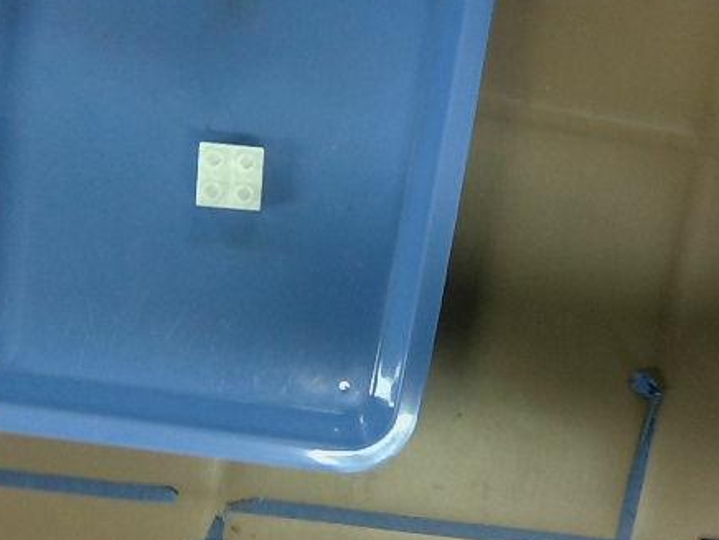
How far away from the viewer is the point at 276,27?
40.6cm

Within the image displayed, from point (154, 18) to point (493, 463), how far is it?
31.0 centimetres

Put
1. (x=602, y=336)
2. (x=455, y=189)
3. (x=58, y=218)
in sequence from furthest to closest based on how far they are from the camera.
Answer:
1. (x=602, y=336)
2. (x=58, y=218)
3. (x=455, y=189)

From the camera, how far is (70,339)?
42.3 cm

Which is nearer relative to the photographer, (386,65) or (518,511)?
(386,65)

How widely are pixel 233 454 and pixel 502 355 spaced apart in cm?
16.1

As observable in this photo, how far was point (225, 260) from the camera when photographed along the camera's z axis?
0.423 meters

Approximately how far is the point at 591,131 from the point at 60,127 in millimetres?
286

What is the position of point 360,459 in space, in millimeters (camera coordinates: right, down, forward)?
(1, 98, 396)

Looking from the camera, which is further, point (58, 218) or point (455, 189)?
point (58, 218)

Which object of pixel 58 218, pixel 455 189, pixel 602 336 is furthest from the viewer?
pixel 602 336

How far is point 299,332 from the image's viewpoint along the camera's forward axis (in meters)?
0.431

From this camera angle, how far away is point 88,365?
425 mm

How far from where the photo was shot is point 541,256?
1.417 ft

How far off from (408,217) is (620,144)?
12.8 cm

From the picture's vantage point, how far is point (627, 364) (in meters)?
0.444

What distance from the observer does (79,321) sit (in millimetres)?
422

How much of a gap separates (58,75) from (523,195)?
25.5 centimetres

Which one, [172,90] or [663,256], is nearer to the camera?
[172,90]

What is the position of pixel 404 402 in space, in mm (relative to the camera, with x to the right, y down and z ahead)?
(24, 69, 398)

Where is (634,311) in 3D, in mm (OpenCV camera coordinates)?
(161, 24, 439)

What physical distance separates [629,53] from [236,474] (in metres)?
0.325

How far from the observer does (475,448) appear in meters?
0.447
